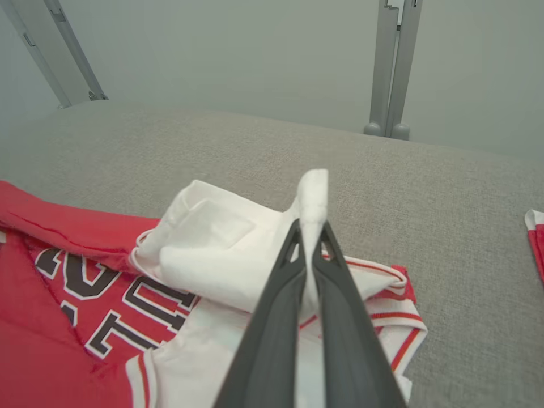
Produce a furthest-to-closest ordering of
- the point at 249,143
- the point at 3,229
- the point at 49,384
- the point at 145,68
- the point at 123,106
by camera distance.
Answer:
the point at 145,68 → the point at 123,106 → the point at 249,143 → the point at 3,229 → the point at 49,384

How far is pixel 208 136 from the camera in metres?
0.354

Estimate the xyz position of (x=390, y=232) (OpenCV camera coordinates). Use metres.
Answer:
(0.090, 0.021, 0.204)

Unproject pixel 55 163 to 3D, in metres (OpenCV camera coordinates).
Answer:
(-0.258, -0.049, 0.351)

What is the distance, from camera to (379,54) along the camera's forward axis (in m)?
0.476

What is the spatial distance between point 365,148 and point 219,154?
161 mm

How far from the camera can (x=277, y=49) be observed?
54.8 cm

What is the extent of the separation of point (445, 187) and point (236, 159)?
0.679 feet

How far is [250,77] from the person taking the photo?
0.613 metres

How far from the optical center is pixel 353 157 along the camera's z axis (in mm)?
286

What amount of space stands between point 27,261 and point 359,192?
268 mm

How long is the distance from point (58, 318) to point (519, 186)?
371 mm

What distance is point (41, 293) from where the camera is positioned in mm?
200

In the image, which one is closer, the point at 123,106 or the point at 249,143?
the point at 249,143

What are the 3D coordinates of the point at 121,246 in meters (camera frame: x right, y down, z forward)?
(-0.104, 0.029, 0.203)

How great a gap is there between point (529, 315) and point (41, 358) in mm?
283

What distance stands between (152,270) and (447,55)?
54.3 centimetres

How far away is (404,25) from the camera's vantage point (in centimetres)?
43.9

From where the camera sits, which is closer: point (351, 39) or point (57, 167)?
point (57, 167)

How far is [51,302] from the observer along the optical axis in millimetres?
195

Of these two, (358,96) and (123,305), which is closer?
(123,305)

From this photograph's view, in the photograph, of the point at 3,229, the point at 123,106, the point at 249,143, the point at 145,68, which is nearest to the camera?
the point at 3,229

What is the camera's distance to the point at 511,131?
45.9 cm
